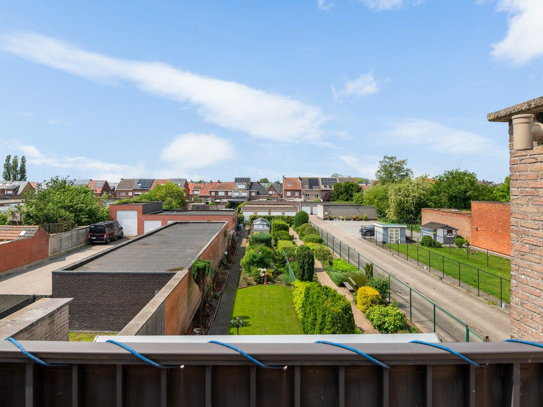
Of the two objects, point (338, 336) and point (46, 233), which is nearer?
point (338, 336)

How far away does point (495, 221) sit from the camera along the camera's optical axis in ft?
86.8

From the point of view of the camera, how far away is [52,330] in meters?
4.96

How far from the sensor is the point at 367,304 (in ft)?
46.1

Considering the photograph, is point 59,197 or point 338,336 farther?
point 59,197

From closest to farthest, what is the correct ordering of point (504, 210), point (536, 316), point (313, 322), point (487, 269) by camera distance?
point (536, 316) < point (313, 322) < point (487, 269) < point (504, 210)

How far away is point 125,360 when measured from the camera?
2.23m

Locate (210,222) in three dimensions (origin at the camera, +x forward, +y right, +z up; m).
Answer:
(30.06, -5.75, -1.81)

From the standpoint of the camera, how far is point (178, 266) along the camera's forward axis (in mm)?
12703

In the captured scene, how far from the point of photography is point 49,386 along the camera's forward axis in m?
2.33

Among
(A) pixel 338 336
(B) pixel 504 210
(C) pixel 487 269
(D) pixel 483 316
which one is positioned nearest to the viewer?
(A) pixel 338 336

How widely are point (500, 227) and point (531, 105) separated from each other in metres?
27.0

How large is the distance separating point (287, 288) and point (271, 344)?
15.1 metres

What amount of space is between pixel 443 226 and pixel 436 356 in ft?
105

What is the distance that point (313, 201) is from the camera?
64060mm

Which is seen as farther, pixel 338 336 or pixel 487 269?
pixel 487 269

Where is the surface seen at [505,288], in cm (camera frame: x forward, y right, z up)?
(1652, 1188, -435)

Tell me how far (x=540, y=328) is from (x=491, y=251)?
90.9 feet

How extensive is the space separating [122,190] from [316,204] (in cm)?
4950

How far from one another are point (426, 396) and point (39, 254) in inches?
1062

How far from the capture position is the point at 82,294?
1101cm

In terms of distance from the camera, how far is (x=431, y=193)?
144 feet

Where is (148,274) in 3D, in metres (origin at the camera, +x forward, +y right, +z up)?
(11.00, -4.29, -2.48)
